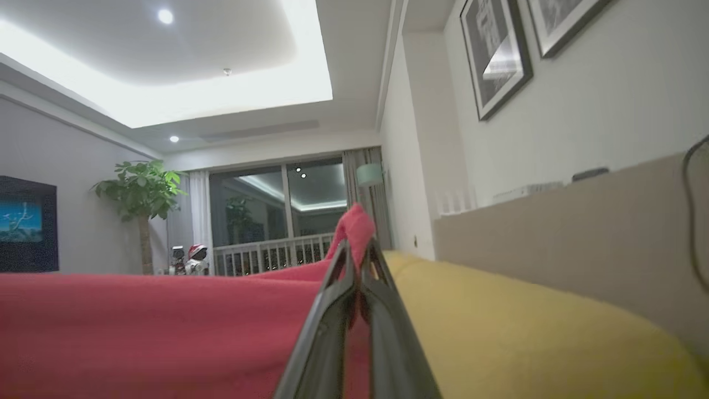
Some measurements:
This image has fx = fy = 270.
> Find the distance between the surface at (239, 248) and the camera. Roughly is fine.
140 inches
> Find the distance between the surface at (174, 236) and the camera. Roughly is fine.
126 inches
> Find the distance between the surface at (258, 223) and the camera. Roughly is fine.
144 inches
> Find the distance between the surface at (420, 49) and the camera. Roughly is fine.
72 inches
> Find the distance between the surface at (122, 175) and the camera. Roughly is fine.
110 inches
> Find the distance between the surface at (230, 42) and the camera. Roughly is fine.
76 inches
